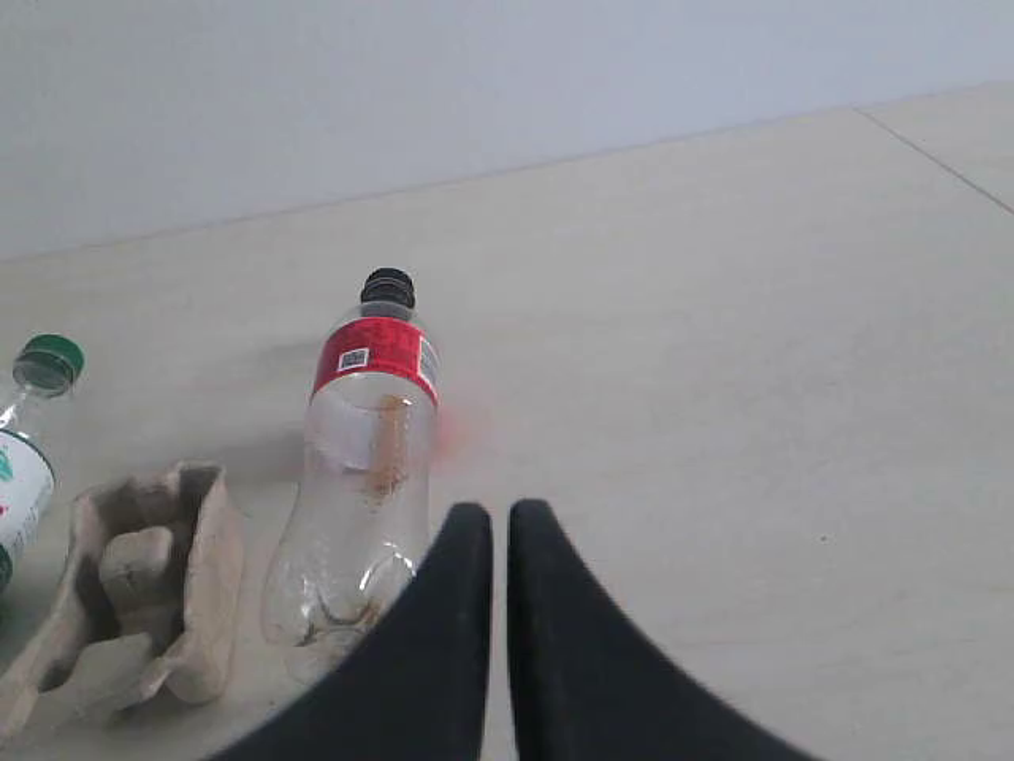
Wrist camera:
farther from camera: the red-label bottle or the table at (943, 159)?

table

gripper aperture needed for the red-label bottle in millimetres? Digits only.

64

